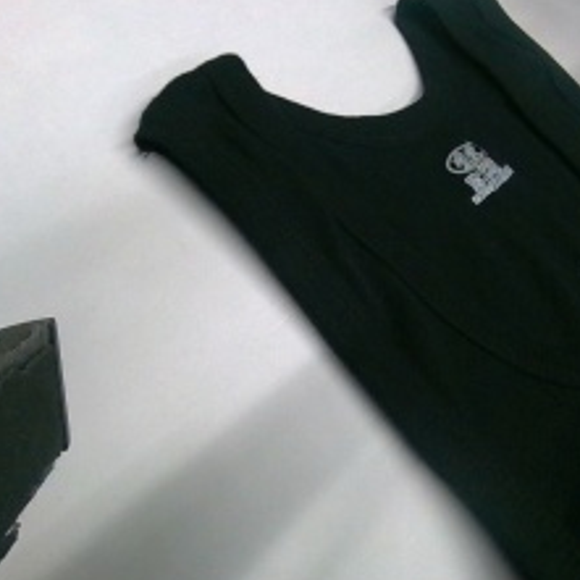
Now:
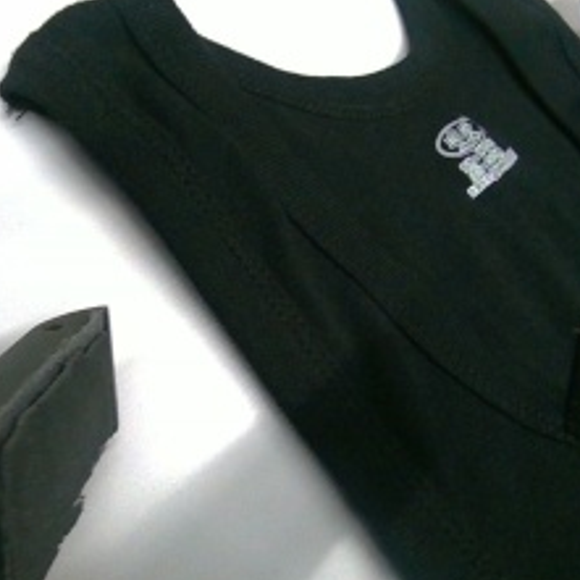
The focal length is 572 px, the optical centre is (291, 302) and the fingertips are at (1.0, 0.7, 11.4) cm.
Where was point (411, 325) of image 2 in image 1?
[429, 296]
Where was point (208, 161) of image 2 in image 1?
[277, 182]
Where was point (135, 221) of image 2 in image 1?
[227, 226]
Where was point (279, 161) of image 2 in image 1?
[327, 180]
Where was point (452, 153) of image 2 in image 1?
[459, 170]
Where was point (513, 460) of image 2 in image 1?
[506, 392]
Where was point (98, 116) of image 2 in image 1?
[201, 154]
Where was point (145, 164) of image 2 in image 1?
[234, 185]
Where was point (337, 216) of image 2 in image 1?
[371, 219]
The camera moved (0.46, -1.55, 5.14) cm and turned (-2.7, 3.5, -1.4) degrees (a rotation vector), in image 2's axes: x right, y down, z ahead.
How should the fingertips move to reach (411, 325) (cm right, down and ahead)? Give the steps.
In image 1: (429, 296)
Lens distortion: small
Corrected for the turn = (429, 296) rotated by (2.7, -3.5, 1.4) degrees = (393, 272)
Disparity in y = 272 - 325 = -53 px
Pixels from centre = 272 - 302 = -30 px
Depth = (focal length * move down - pixels from centre * move ahead) / disparity = (572 * (-1.55) - (-30) * 5.14) / (-53) = (-886.6 - (-154.2)) / (-53) = -732.4 / (-53) = 13.8 cm
Right of the camera = (x - centre x) * depth / focal length = (411 - 291) * 13.8 / 572 = 2.9 cm
Down from the camera = (y - centre y) * depth / focal length = (325 - 302) * 13.8 / 572 = 0.6 cm
From the fingertips = (right, down, depth) - fingertips = (2.9, 0.6, 13.8) - (1.0, 0.7, 11.4) = (1.9, -0.1, 2.4) cm
Would the fingertips close on that exact spot? no
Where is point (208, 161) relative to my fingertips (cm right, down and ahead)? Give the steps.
In image 1: (277, 182)
Lens distortion: small
Corrected for the turn = (277, 182) rotated by (2.7, -3.5, 1.4) degrees = (245, 152)
Disparity in x = 245 - 208 = 37 px
Pixels from centre = 245 - 291 = -46 px
Depth = (focal length * move right - pixels from centre * move ahead) / disparity = (572 * 0.46 - (-46) * 5.14) / 37 = (263.12 - (-236.44)) / 37 = 499.56 / 37 = 13.5 cm
Right of the camera = (x - centre x) * depth / focal length = (208 - 291) * 13.5 / 572 = -2.0 cm
Down from the camera = (y - centre y) * depth / focal length = (161 - 302) * 13.5 / 572 = -3.3 cm
From the fingertips = (right, down, depth) - fingertips = (-2.0, -3.3, 13.5) - (1.0, 0.7, 11.4) = (-3.0, -4.0, 2.1) cm
Would the fingertips close on that exact spot? no
